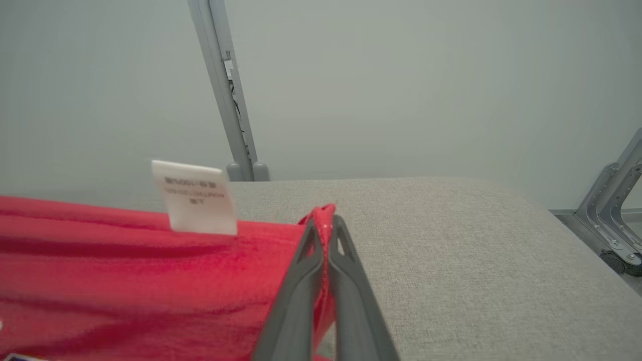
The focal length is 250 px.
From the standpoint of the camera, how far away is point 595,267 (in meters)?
0.219

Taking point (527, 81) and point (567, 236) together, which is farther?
point (527, 81)

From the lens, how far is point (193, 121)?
609 millimetres

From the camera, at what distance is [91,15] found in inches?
18.68

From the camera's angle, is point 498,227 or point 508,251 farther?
point 498,227

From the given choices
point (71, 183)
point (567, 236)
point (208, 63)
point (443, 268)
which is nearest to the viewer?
point (443, 268)

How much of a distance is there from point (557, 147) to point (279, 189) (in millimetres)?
711

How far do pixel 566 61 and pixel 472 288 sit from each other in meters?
0.608

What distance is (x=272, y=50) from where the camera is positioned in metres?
0.512

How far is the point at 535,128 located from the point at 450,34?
0.317 meters

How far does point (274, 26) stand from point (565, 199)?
2.883 ft

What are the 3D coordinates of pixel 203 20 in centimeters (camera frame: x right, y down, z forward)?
(-23.2, -36.3, 48.5)

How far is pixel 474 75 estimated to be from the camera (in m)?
0.516

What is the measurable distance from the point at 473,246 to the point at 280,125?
1.649ft

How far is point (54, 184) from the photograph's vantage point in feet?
2.370

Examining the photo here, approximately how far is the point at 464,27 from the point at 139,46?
66.8 centimetres

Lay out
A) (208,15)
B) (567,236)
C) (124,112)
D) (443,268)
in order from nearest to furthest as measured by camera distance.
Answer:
1. (443,268)
2. (567,236)
3. (208,15)
4. (124,112)

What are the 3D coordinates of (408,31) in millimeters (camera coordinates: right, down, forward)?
(175, -334, 479)

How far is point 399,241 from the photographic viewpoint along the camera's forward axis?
0.238 metres

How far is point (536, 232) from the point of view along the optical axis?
0.255m

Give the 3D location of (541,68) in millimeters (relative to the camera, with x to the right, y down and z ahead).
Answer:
(472, -280, 499)

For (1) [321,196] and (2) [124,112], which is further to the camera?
(2) [124,112]

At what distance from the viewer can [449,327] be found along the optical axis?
17.2cm
